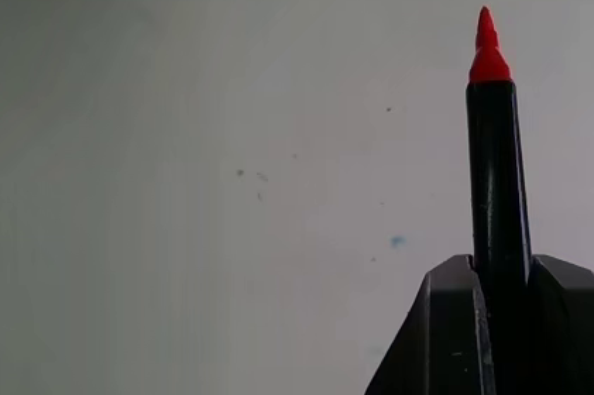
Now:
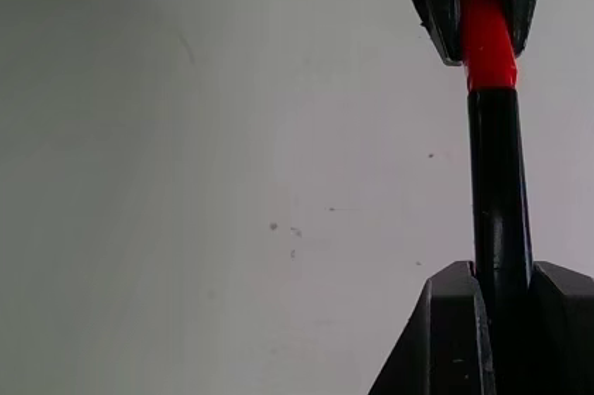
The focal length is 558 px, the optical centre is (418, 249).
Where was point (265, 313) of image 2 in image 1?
[233, 256]
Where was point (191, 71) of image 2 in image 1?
[153, 48]
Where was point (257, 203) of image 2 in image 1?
[221, 160]
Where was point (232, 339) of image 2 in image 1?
[201, 280]
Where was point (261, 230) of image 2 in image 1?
[226, 183]
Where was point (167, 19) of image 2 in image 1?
[129, 4]
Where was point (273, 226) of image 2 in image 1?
[237, 179]
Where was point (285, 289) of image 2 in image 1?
[251, 234]
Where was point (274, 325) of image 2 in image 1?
[242, 266]
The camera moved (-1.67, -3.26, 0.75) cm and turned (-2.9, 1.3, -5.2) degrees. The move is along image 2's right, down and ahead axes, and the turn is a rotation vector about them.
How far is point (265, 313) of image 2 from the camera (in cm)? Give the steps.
Match in image 1: (233, 256)
Lens distortion: small
With the camera's turn undone = (233, 256) rotated by (2.9, -1.3, 5.2) degrees = (220, 210)
Parallax in y = 210 − 313 = -103 px
Pixels from centre = 210 − 249 = -39 px
Depth = (focal length × move down − pixels from centre × move ahead) ÷ parallax = (558 × (-3.26) − (-39) × 0.75) ÷ (-103) = (-1819.08 − (-29.25)) ÷ (-103) = -1789.83 ÷ (-103) = 17.4 cm
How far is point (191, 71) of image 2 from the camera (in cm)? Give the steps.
Match in image 1: (153, 48)
Lens distortion: small
With the camera's turn undone = (153, 48) rotated by (2.9, -1.3, 5.2) degrees = (153, -12)
Parallax in y = -12 − 71 = -83 px
Pixels from centre = -12 − 249 = -261 px
Depth = (focal length × move down − pixels from centre × move ahead) ÷ parallax = (558 × (-3.26) − (-261) × 0.75) ÷ (-83) = (-1819.08 − (-195.75)) ÷ (-83) = -1623.33 ÷ (-83) = 19.6 cm
